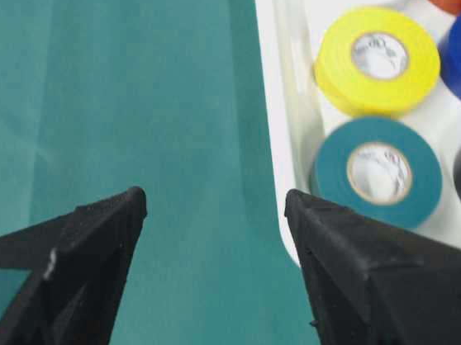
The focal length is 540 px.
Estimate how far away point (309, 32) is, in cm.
35.6
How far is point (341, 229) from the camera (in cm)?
11.3
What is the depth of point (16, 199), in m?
0.302
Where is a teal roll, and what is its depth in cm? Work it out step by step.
Position in the image: (374, 172)
Opposite edges: (322, 146), (440, 191)
Size in pixels = sqrt((440 - 322)**2 + (191 - 146)**2) = 126 px
True size ~ 7.1 cm
Distance = focal length * true size / size in pixels = 540 * 7.1 / 126 = 30.4 cm
